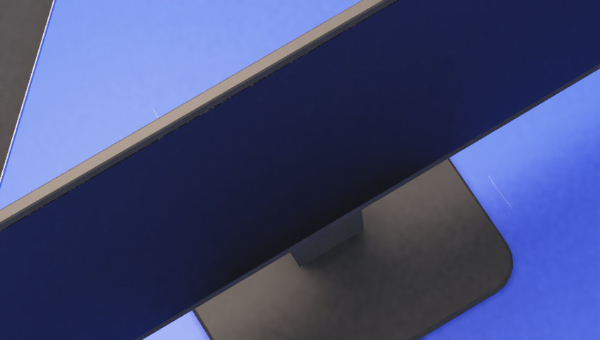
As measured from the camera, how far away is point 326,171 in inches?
62.55

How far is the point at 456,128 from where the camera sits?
1658 millimetres

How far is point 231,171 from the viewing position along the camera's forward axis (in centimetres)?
149.8

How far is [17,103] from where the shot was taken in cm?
246.4

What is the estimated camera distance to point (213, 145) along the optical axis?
56.94 inches

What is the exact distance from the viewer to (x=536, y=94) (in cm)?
169.0

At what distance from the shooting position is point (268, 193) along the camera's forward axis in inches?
61.62

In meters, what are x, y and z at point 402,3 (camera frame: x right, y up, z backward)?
(0.061, 0.098, -1.422)

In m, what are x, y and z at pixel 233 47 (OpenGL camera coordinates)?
(-0.050, 0.093, -1.833)

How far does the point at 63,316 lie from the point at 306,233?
0.204 metres

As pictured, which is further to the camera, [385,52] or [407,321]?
[407,321]

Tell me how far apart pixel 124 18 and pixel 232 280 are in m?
0.277

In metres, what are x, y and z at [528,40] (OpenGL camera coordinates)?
(0.151, 0.085, -1.591)

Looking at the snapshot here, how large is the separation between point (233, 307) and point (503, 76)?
0.908 ft

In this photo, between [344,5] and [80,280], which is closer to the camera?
[80,280]

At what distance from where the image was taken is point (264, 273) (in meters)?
1.757

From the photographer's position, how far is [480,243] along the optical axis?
1754mm

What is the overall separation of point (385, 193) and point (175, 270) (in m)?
0.183

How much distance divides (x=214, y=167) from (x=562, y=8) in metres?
0.265

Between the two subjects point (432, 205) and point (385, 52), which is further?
point (432, 205)

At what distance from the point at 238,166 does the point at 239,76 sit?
115 mm
